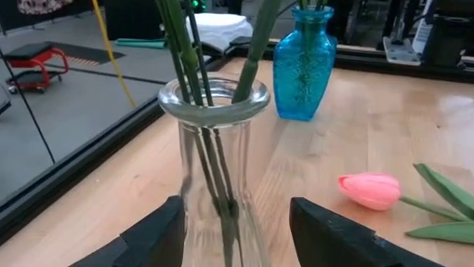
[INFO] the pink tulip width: 29 mm
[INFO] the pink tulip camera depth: 239 mm
